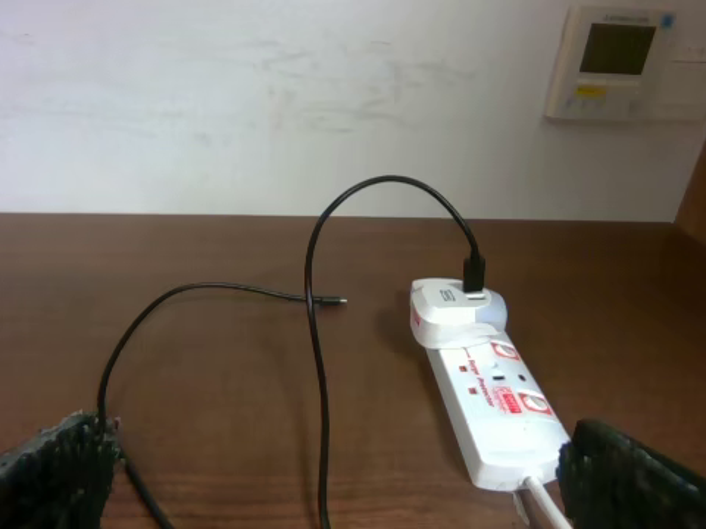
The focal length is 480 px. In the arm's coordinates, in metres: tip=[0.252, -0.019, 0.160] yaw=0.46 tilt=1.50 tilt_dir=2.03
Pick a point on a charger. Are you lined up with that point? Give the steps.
Charger: at (318, 369)
Going straight down, the gripper lands: below the picture
Error right in the picture ≈ -0.012 m
Error up in the picture ≈ 0.201 m
Picture right, in the arm's axes = (cos(yaw), sin(yaw)) = (cos(0.46), sin(0.46)) = (0.896, 0.444)
Picture up, in the arm's axes = (-sin(yaw), cos(yaw)) = (-0.444, 0.896)
Move = error right · picture right + error up · picture up = -0.012 · (0.896, 0.444) + 0.201 · (-0.444, 0.896) = (-0.100, 0.175) m
New position = tip + move = (0.252, -0.019) + (-0.100, 0.175) = (0.152, 0.156) m
Length of the move = √((-0.100)² + 0.175²) = 0.202 m
Lined up (within 0.02 m)? 0.202 ≥ 0.02, so no
